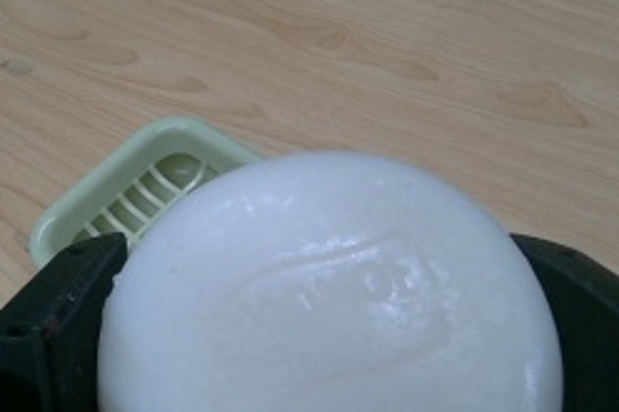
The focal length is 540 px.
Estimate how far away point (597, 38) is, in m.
0.252
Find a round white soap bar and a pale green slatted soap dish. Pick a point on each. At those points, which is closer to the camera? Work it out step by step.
Round white soap bar: pixel (330, 373), depth ≈ 7.0 cm
Pale green slatted soap dish: pixel (178, 153), depth ≈ 22.3 cm
Compare the depths: 7.0 < 22.3
Answer: round white soap bar
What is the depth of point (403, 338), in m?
0.071
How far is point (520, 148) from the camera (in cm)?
22.6
